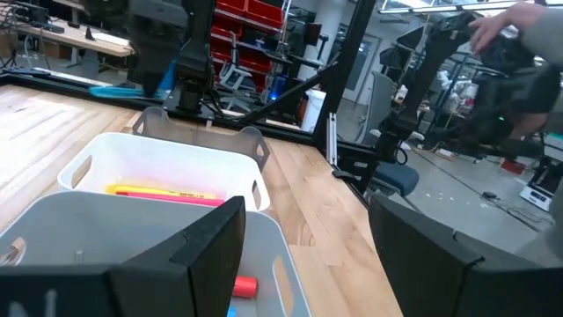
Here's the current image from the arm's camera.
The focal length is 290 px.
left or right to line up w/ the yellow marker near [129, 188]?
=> left
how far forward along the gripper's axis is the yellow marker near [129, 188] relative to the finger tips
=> 237 millimetres
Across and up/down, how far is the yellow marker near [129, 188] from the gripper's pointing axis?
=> 212 millimetres to the left, then 104 millimetres down
